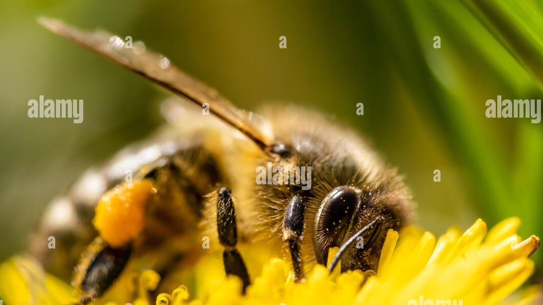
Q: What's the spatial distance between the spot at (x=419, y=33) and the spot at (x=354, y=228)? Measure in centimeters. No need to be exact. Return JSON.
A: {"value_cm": 1}
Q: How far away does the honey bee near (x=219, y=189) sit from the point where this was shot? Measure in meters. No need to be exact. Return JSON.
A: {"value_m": 0.03}
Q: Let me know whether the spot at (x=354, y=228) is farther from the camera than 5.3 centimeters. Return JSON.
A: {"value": false}
